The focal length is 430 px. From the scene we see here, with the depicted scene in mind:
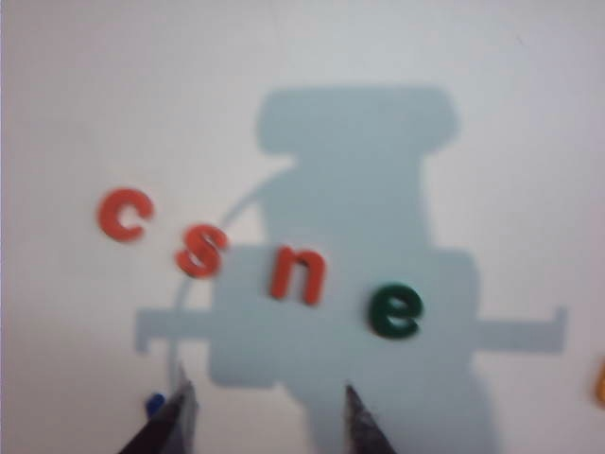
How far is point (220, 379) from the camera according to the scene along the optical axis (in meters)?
0.196

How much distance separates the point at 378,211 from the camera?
7.44 inches

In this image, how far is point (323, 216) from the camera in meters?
0.191

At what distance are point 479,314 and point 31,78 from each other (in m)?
0.230

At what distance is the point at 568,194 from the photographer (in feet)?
0.599

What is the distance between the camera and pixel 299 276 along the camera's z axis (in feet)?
0.627

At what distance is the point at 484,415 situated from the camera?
0.618 ft

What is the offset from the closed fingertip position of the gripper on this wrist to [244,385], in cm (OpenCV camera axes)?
(-2.0, 3.5, 10.0)

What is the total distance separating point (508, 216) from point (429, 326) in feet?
0.191

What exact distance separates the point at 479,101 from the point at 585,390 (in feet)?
0.432

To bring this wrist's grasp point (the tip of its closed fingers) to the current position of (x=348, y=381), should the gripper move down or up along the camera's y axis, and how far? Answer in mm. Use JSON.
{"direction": "down", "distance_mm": 32}

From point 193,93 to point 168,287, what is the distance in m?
0.089

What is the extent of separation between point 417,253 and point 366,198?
0.108ft

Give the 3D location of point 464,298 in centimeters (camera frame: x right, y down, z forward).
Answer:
(6.8, 3.2, 18.7)

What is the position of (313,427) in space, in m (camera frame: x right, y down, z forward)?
(0.002, 0.091, 0.194)

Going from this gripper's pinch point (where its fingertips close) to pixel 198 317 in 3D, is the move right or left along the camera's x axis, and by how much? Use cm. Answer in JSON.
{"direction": "left", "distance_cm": 4.1}

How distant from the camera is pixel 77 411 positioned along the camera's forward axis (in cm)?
20.2

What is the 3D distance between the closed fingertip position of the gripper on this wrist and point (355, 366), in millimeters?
104

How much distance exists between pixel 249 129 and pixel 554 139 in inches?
5.16

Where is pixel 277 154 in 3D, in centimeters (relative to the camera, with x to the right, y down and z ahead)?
(-1.4, -3.2, 19.2)

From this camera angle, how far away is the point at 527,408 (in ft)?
0.613

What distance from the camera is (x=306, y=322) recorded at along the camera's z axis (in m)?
0.193
